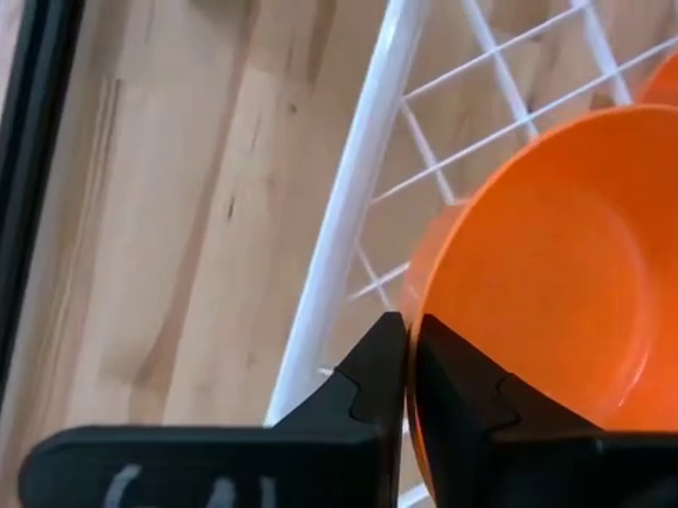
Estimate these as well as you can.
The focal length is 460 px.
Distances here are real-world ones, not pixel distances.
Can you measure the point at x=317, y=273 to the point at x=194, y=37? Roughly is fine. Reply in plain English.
The straight-line distance between the point at x=317, y=273 and the point at x=194, y=37 is 21 centimetres.
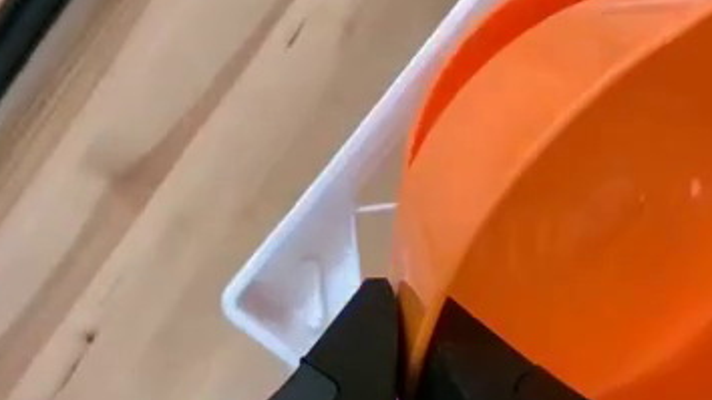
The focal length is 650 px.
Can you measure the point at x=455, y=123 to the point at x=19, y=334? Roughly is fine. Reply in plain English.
The straight-line distance between the point at x=455, y=123 and the point at x=19, y=334 is 33 centimetres.
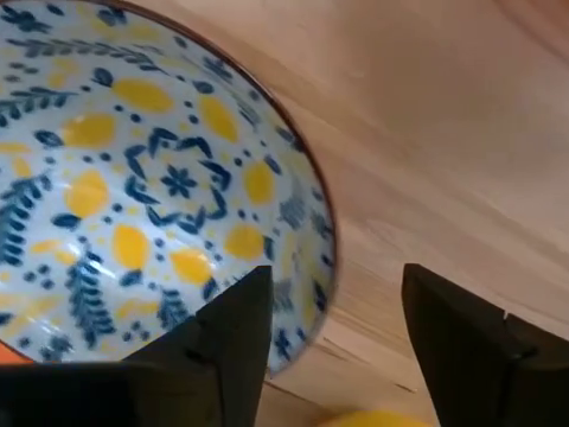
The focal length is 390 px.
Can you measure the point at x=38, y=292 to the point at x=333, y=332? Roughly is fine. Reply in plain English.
The straight-line distance between the point at x=38, y=292 and the point at x=333, y=332 is 13 centimetres.
